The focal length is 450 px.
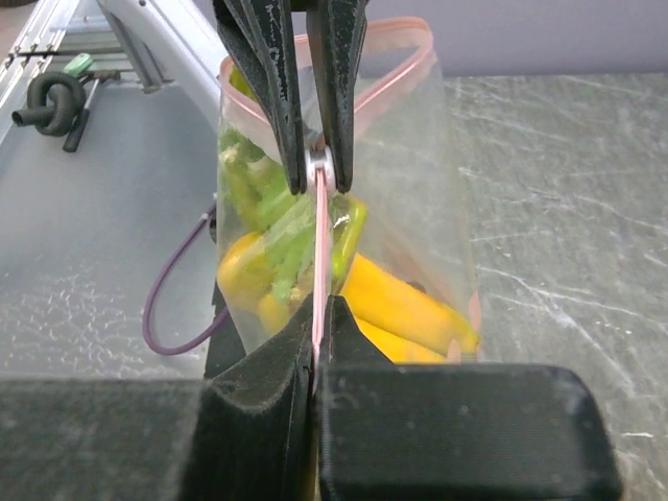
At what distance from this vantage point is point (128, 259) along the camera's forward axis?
0.558 meters

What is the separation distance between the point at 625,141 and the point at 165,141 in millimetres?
635

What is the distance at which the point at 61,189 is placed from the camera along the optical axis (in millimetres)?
628

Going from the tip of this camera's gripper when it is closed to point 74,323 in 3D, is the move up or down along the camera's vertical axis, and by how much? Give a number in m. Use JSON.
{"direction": "down", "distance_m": 0.065}

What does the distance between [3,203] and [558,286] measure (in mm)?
724

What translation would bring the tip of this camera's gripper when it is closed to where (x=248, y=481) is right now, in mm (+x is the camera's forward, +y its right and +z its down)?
(-100, -7, 7)

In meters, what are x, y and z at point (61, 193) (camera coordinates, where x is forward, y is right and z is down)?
(0.623, -0.373, -0.078)

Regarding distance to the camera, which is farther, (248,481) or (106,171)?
(106,171)

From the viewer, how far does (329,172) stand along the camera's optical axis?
147 mm

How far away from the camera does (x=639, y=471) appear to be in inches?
15.65

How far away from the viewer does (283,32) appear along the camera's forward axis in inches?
5.16

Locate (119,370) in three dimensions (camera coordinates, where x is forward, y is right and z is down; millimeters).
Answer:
(486, -229, 127)

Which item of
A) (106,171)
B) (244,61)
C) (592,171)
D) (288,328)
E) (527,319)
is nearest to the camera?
(288,328)

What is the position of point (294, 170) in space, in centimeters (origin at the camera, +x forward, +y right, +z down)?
(14.5, -1.2, -2.5)

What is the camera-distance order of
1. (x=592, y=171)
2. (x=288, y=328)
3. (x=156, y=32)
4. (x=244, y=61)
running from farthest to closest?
1. (x=592, y=171)
2. (x=156, y=32)
3. (x=244, y=61)
4. (x=288, y=328)

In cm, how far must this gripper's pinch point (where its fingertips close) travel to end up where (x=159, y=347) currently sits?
40.0

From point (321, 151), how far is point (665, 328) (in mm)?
482

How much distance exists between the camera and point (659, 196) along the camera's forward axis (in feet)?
1.777

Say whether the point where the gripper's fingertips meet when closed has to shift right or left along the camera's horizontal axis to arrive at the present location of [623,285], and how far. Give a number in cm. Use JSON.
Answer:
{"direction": "right", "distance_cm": 32.1}

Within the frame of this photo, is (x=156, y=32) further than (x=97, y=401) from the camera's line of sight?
Yes

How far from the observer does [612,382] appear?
43.7cm

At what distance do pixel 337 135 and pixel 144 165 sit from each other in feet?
1.857

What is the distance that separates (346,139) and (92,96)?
0.722m

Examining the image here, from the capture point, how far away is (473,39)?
0.646m

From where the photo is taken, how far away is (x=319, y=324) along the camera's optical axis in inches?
4.44

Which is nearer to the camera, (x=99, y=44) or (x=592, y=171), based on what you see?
(x=592, y=171)

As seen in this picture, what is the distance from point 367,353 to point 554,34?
703 mm
